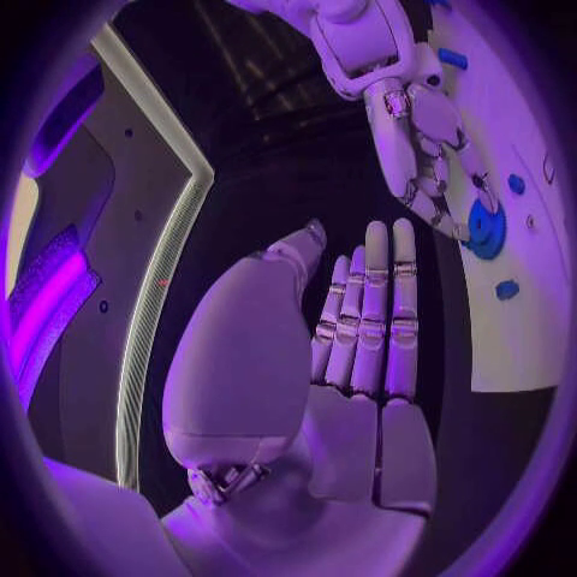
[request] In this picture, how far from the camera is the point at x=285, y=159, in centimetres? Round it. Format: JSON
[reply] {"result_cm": 115}
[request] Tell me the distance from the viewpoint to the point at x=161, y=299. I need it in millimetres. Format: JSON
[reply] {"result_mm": 1105}
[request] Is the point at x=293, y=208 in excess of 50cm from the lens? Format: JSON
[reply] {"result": true}
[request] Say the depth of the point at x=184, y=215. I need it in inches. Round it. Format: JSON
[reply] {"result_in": 51}
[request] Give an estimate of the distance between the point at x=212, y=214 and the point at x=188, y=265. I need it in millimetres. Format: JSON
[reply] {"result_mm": 414}
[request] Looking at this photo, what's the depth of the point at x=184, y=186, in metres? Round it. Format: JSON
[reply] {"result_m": 1.31}
